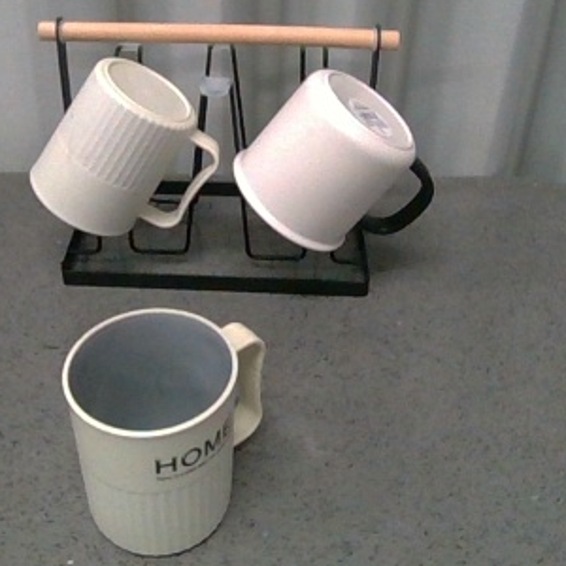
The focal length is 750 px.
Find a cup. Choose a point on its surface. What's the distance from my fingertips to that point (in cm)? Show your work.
Where the fingertips would meet: pixel (277, 349), depth: about 10.0 cm
Cup: pixel (161, 383), depth: about 41.6 cm
Ahead = object depth - fingertip depth = 41.6 - 10.0 = 31.6 cm
Right of the fingertips: about -3.9 cm
Down from the fingertips: about 9.0 cm
Distance = sqrt(ahead^2 + right^2 + down^2) = sqrt(31.6^2 + (-3.9)^2 + 9.0^2) = 33.1 cm
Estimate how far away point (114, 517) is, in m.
0.363
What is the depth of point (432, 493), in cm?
40.6
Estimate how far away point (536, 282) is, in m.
0.565
